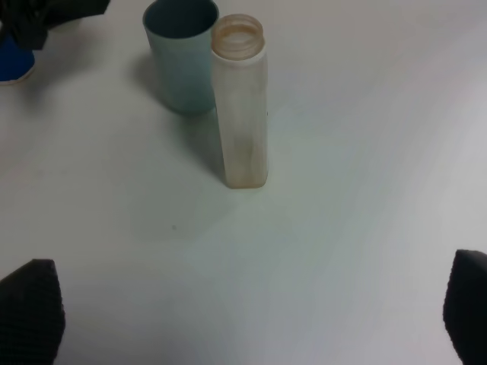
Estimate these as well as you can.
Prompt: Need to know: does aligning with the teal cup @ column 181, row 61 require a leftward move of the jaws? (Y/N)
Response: Y

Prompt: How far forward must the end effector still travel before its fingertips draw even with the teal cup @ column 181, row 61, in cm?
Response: 32.8

